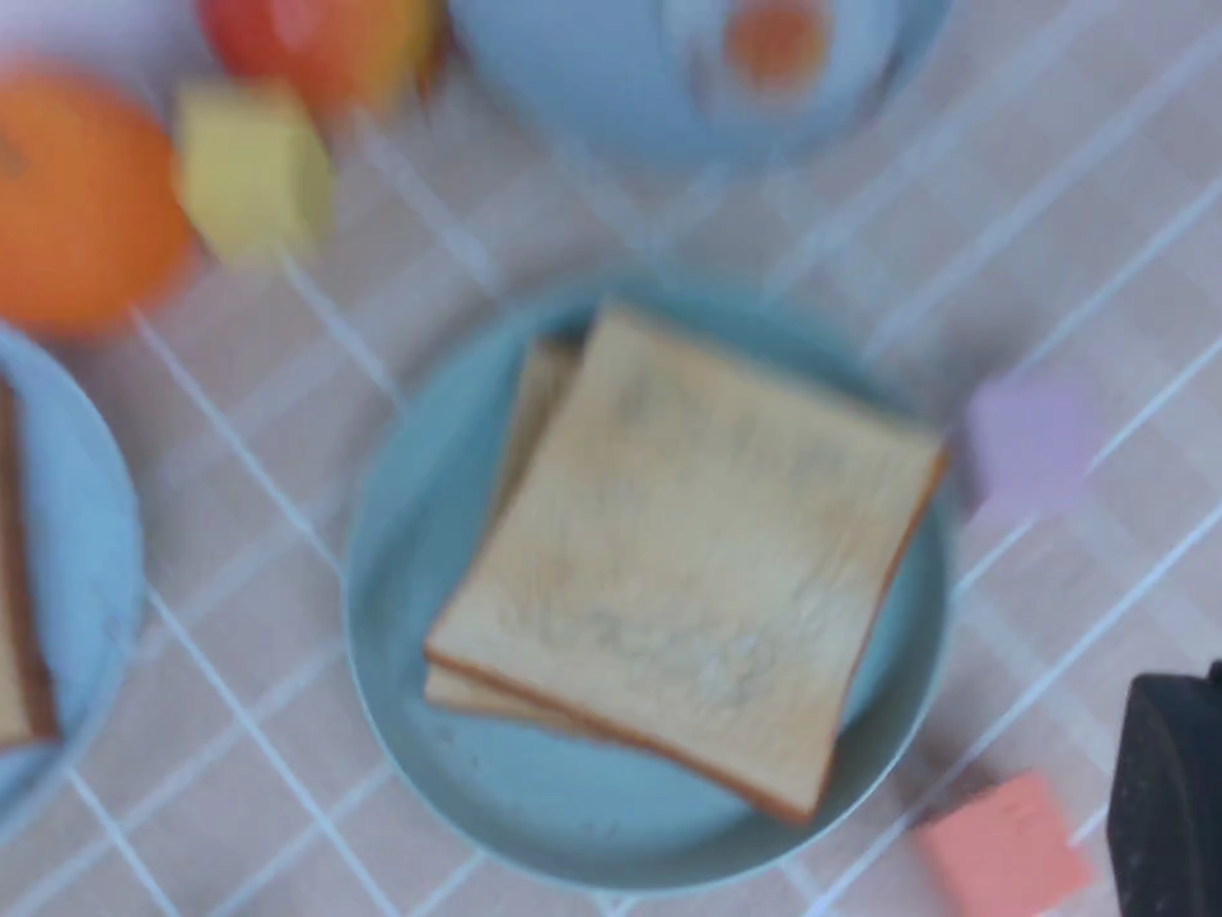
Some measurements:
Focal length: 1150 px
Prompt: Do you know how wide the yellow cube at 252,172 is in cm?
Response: 4.7

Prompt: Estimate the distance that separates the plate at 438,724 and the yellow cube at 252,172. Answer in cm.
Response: 17.6

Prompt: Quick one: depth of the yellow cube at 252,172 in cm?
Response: 35.1

